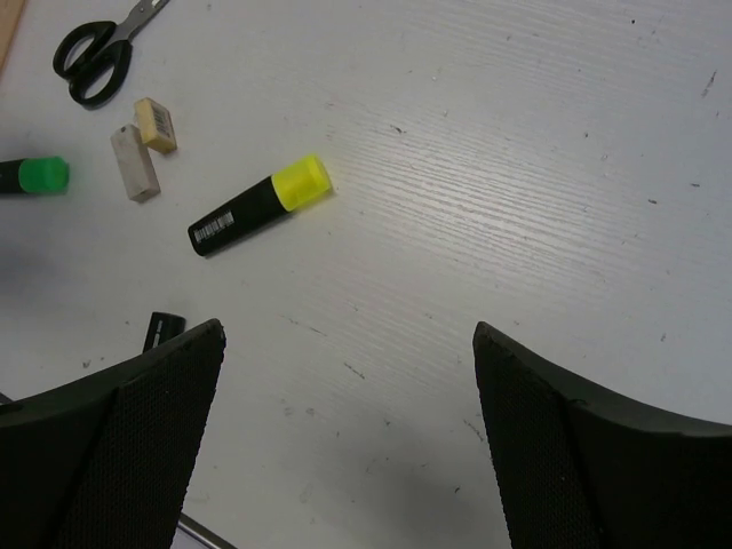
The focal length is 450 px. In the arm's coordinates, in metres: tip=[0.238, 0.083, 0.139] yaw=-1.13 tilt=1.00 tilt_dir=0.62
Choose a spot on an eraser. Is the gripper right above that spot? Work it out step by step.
Eraser: at (133, 154)
Going straight down, the gripper lands at: (413, 327)
Gap right in the picture: about -0.203 m
Gap up in the picture: about 0.122 m
Picture right, in the arm's axes = (cos(yaw), sin(yaw)) = (cos(-1.13), sin(-1.13)) = (0.427, -0.904)
Picture up, in the arm's axes = (-sin(yaw), cos(yaw)) = (0.904, 0.427)
Move = gap right * picture right + gap up * picture up = -0.203 * (0.427, -0.904) + 0.122 * (0.904, 0.427) = (0.024, 0.236) m
New position = tip + move = (0.238, 0.083) + (0.024, 0.236) = (0.262, 0.319) m
Length of the move = sqrt(0.024^2 + 0.236^2) = 0.237 m
Lined up (within 0.02 m)? 0.237 >= 0.02, so no
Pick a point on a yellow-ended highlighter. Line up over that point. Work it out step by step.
Yellow-ended highlighter: at (293, 188)
Going straight down, the gripper lands at: (413, 327)
Gap right in the picture: about -0.073 m
Gap up in the picture: about 0.086 m
Picture right, in the arm's axes = (cos(yaw), sin(yaw)) = (cos(-1.13), sin(-1.13)) = (0.427, -0.904)
Picture up, in the arm's axes = (-sin(yaw), cos(yaw)) = (0.904, 0.427)
Move = gap right * picture right + gap up * picture up = -0.073 * (0.427, -0.904) + 0.086 * (0.904, 0.427) = (0.047, 0.103) m
New position = tip + move = (0.238, 0.083) + (0.047, 0.103) = (0.285, 0.186) m
Length of the move = sqrt(0.047^2 + 0.103^2) = 0.113 m
Lined up to begin with (within 0.02 m)? 0.113 >= 0.02, so no
